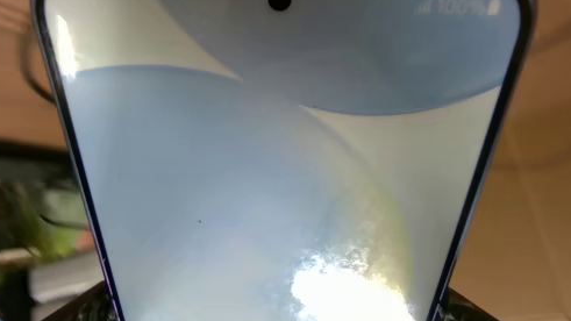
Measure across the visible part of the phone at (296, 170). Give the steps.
True span ~ 7.4 cm
Opposite edges: (76, 167), (484, 173)
Span in the image = sqrt((484 - 76)**2 + (173 - 167)**2) = 408 px
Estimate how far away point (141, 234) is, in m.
0.075
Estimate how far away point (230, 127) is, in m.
0.064
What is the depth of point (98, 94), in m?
0.063
